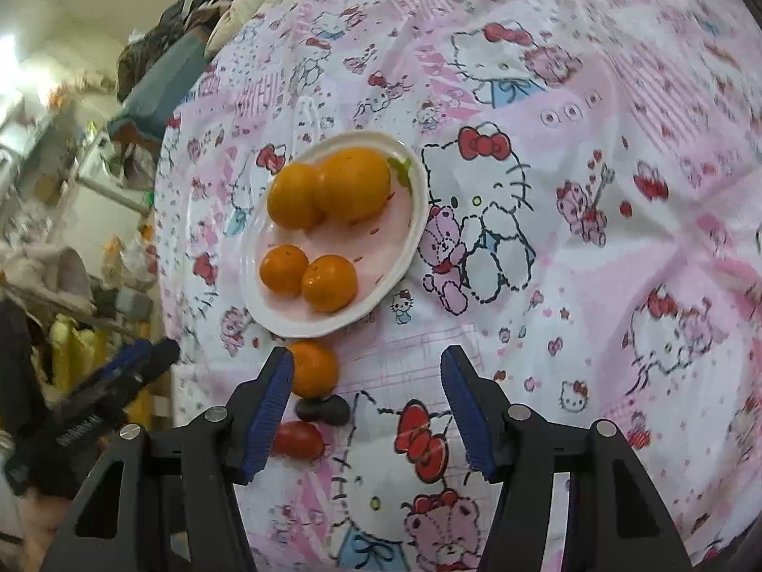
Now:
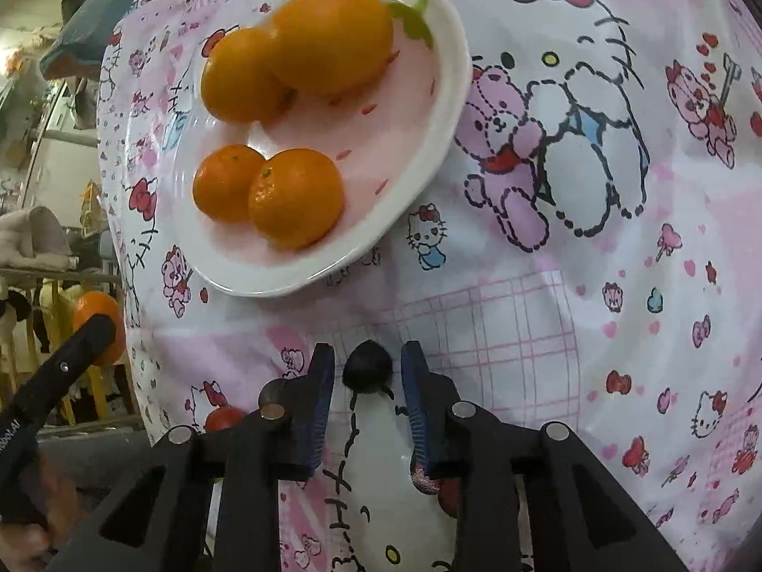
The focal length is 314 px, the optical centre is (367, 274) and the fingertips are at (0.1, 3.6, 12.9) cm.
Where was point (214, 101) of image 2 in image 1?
[276, 215]
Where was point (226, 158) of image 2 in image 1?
[281, 252]
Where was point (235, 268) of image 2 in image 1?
[287, 323]
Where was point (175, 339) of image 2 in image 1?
[226, 372]
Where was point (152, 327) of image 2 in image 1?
[208, 363]
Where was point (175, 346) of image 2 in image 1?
[226, 377]
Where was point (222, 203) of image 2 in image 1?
[279, 282]
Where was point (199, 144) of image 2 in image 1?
[258, 237]
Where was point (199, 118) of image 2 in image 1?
[258, 218]
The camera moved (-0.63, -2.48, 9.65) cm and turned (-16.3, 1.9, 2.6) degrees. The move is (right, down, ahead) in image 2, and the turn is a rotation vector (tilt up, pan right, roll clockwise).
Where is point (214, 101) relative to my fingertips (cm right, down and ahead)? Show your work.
Same point in image 1: (276, 215)
Lens distortion: too large to triangulate
Depth by eye: about 14.4 cm
Right of the camera: about -8.7 cm
Down from the camera: about -9.8 cm
Offset = (right, down, depth) - fingertips = (-8.7, -9.8, 14.4) - (0.1, 3.6, 12.9) = (-8.8, -13.4, 1.5) cm
Between the fingers? no
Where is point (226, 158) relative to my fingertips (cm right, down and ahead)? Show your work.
Same point in image 1: (281, 252)
Lens distortion: too large to triangulate
Depth by eye: about 13.6 cm
Right of the camera: about -7.0 cm
Down from the camera: about -5.7 cm
Offset = (right, down, depth) - fingertips = (-7.0, -5.7, 13.6) - (0.1, 3.6, 12.9) = (-7.1, -9.3, 0.7) cm
Between the fingers? no
